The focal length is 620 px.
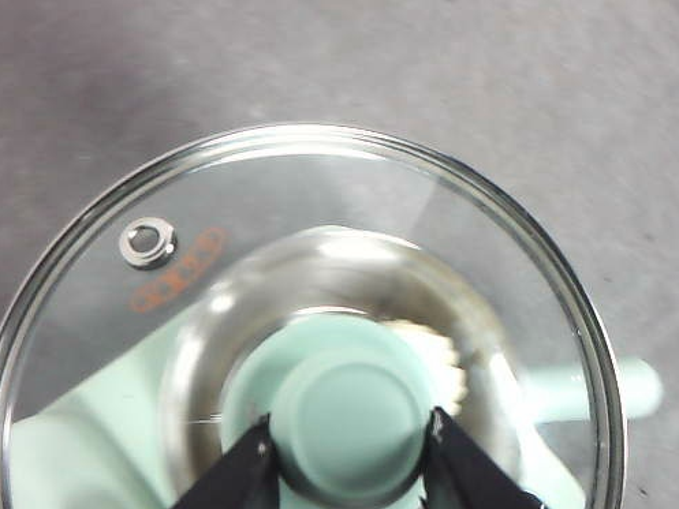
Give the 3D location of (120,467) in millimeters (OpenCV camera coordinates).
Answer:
(-103, 101, 292)

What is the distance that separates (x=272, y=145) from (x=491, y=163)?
1.105 feet

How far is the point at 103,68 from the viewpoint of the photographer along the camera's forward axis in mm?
428

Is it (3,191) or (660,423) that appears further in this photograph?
(660,423)

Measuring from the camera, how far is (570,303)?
16.2 cm

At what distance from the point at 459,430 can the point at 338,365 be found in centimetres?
2.4

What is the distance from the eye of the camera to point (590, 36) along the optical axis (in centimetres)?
51.8

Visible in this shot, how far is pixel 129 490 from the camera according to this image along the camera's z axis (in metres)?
0.286

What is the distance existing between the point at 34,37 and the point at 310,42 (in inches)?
7.32

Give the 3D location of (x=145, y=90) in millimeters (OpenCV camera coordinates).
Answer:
(-131, -110, 429)

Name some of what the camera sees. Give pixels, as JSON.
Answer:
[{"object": "glass lid", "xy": [316, 187]}]

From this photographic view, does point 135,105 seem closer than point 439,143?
Yes

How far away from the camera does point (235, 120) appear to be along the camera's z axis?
0.435m

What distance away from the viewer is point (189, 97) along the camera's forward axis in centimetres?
43.4

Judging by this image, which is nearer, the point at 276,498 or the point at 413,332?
the point at 276,498

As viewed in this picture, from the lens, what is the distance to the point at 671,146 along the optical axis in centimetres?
50.0

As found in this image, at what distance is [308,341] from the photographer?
12.6 cm

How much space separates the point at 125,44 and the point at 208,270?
1.055 feet
